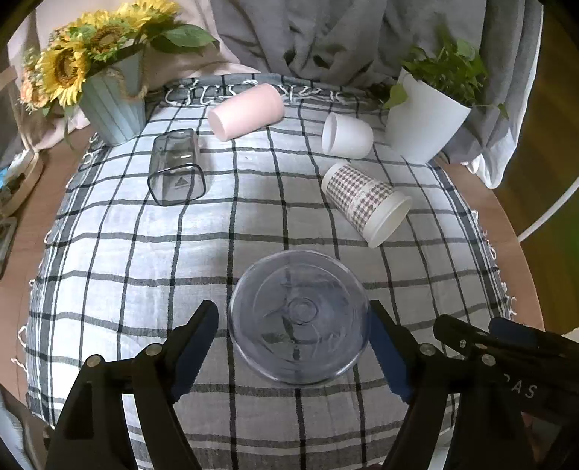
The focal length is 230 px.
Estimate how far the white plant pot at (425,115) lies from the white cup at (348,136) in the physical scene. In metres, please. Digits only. 0.145
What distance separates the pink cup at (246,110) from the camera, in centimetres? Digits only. 30.6
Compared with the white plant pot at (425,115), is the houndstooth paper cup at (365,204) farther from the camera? No
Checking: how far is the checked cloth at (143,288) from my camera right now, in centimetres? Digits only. 20.2
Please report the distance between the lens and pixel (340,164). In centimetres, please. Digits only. 25.9
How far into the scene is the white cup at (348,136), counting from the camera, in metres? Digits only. 0.297
